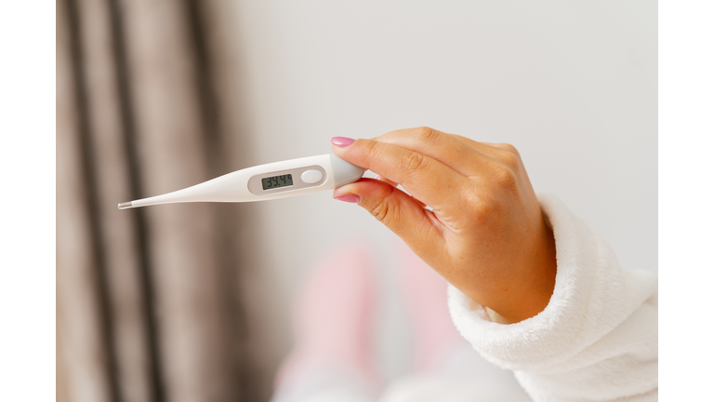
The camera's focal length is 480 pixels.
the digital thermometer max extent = 0.122 m
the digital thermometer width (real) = 0.017 m
